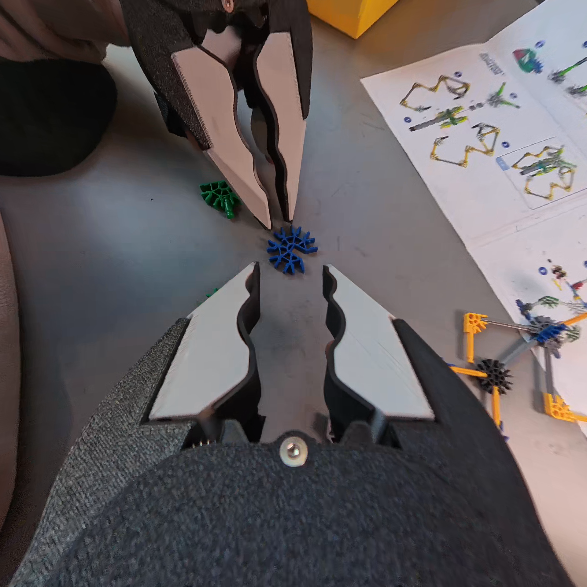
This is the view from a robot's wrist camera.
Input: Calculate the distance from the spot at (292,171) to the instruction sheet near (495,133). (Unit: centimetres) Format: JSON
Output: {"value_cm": 20}
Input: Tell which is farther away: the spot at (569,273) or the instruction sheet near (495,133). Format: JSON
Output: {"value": "instruction sheet near (495,133)"}
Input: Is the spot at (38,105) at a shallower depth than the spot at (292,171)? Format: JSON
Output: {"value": false}
